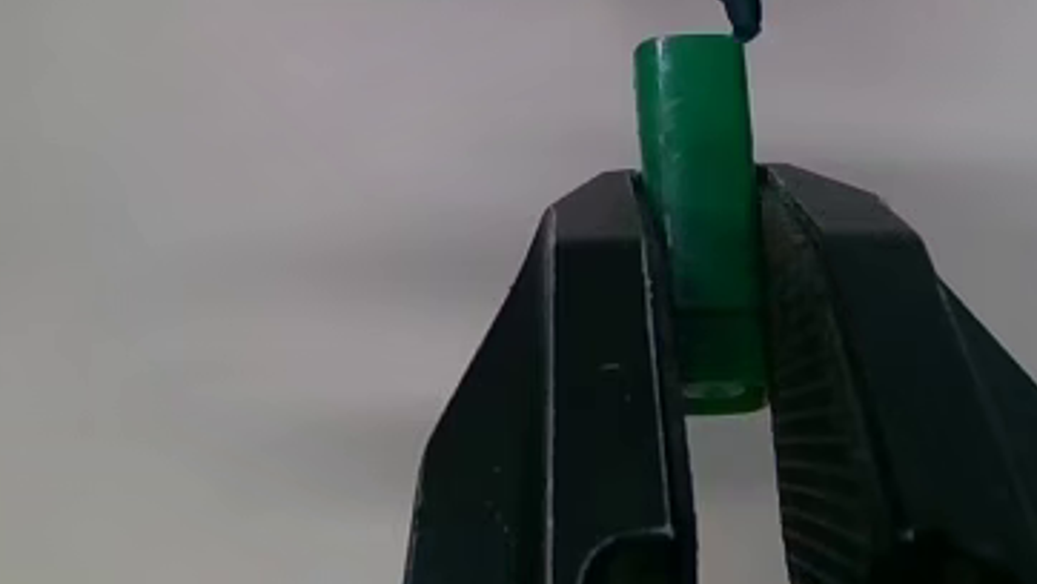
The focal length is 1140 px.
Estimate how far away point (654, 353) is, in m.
0.070
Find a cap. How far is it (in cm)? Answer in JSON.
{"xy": [694, 158], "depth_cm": 9.6}
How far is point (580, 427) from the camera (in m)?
0.065
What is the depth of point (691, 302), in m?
0.092
